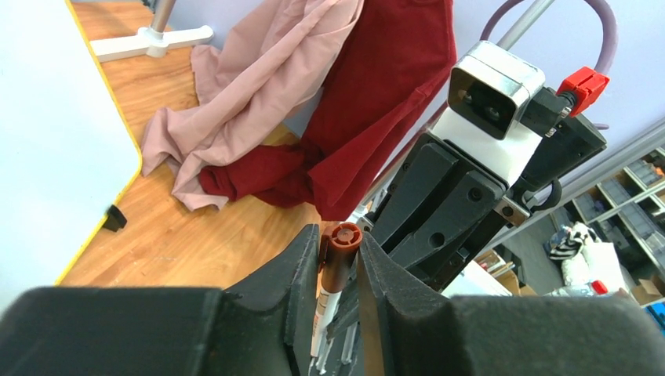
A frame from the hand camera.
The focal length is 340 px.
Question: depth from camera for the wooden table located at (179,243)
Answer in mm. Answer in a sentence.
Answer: The camera is separated from the wooden table located at (179,243) by 461 mm.

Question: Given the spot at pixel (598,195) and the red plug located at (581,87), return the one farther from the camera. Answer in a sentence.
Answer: Given the spot at pixel (598,195) and the red plug located at (581,87), the farther one from the lens is the spot at pixel (598,195).

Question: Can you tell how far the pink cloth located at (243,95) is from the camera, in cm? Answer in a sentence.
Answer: Along the camera's viewing axis, the pink cloth located at (243,95) is 42.9 cm out.

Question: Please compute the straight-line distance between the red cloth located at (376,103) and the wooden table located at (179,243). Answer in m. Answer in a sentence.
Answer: Going straight from the red cloth located at (376,103) to the wooden table located at (179,243) covers 0.343 m.

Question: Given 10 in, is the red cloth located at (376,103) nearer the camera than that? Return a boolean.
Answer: False

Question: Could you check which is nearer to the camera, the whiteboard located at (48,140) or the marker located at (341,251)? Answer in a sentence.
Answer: Of the whiteboard located at (48,140) and the marker located at (341,251), the shallower in depth is the marker.

